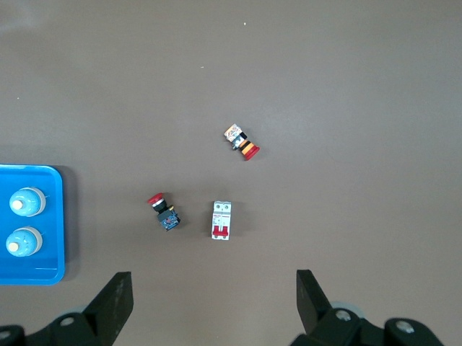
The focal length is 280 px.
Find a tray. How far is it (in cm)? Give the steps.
Position in the image: (42, 268)
Endpoints: (32, 165), (32, 284)
Span in the image = 284 - 165 = 119 px
Actual span ~ 26.3 cm
Distance = focal length * actual span / span in the image = 280 * 26.3 / 119 = 61.9 cm
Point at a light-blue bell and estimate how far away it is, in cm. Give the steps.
Position in the image: (27, 202)
Endpoints: (27, 187), (27, 216)
Span in the image = 216 - 187 = 29 px
Actual span ~ 6.1 cm
Distance = focal length * actual span / span in the image = 280 * 6.1 / 29 = 58.9 cm
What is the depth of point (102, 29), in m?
0.586
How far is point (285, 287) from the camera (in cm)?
64.0
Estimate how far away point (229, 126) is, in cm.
60.5
